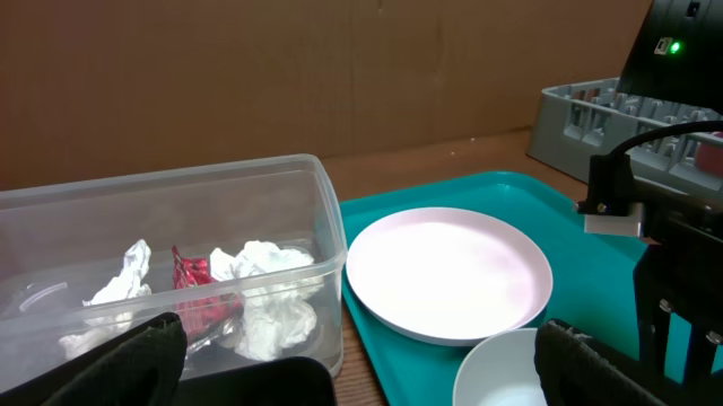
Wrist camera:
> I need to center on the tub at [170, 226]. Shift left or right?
My answer: left.
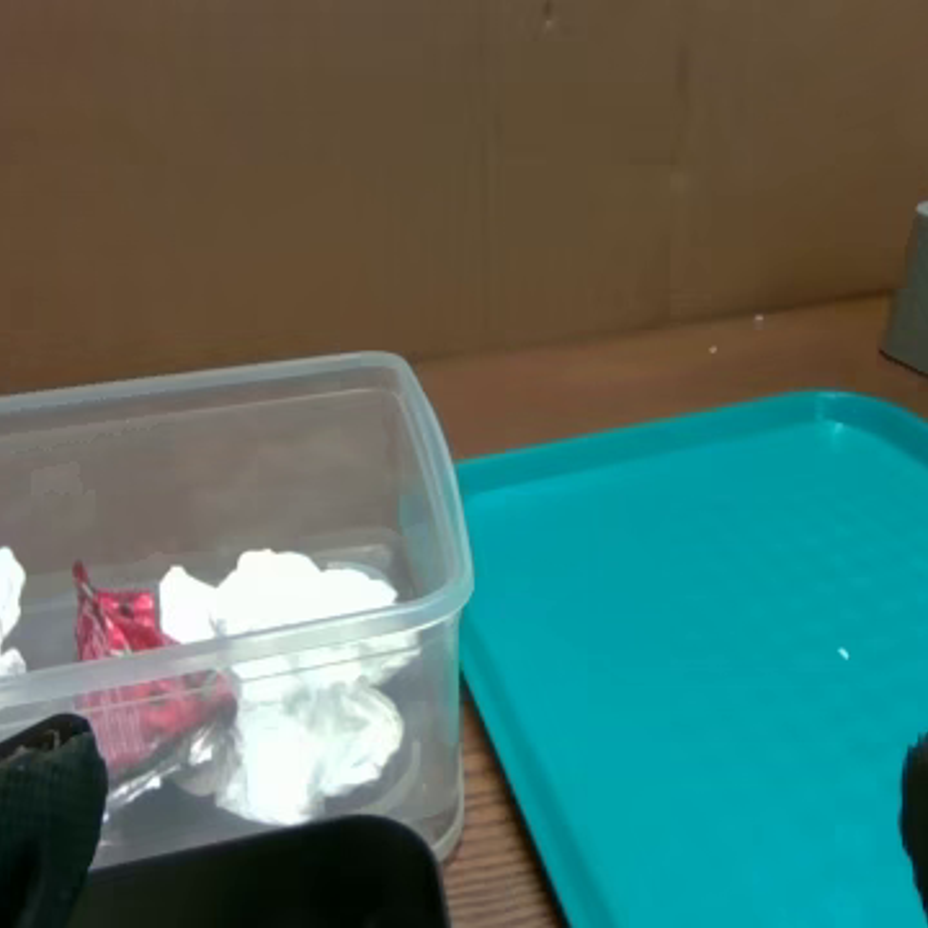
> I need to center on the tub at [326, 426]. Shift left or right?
My answer: left.
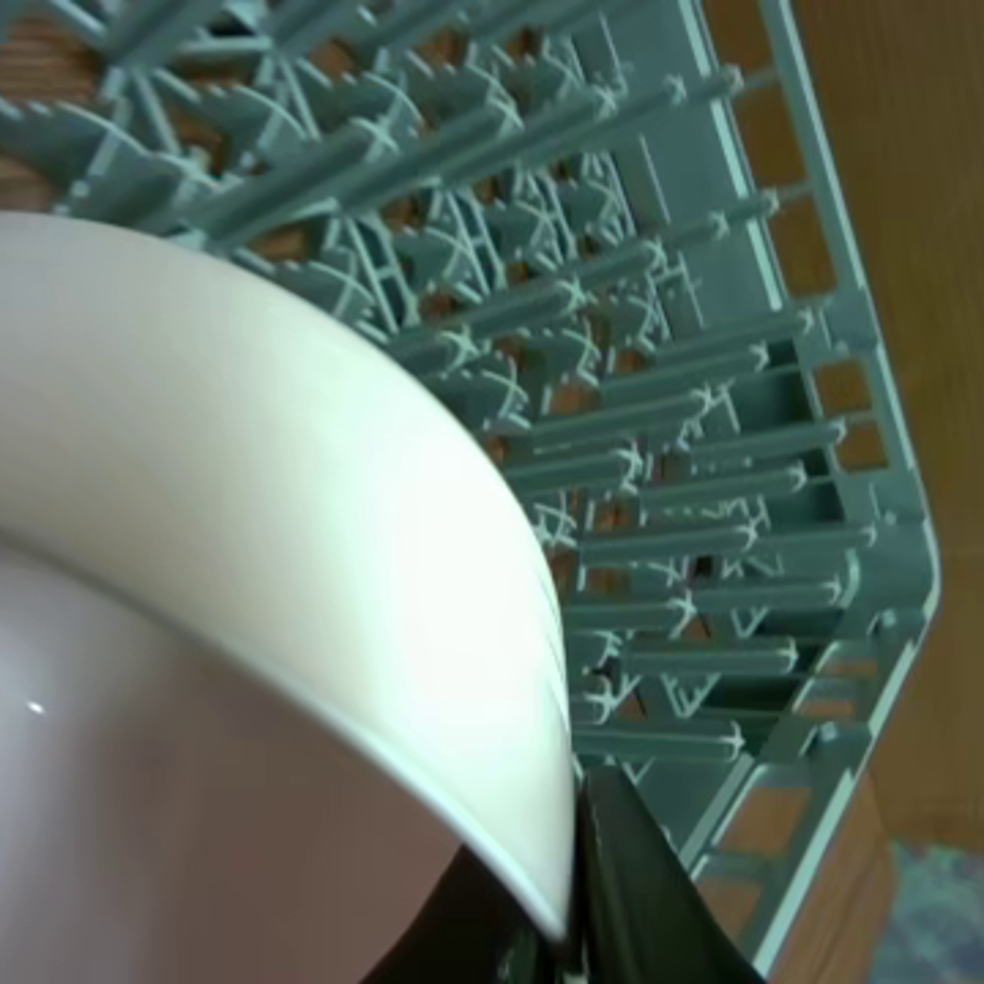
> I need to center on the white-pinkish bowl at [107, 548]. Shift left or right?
My answer: left.
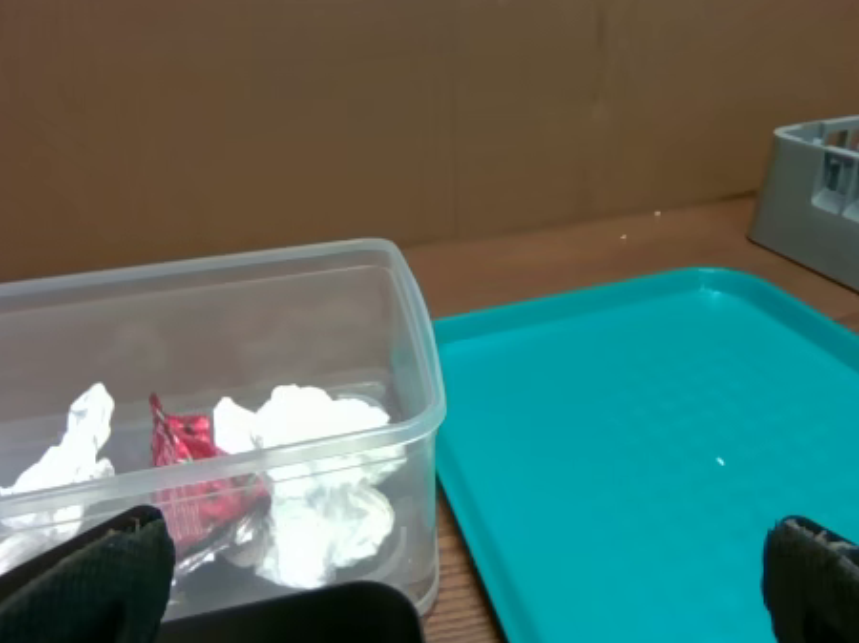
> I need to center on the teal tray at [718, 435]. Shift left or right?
My answer: right.
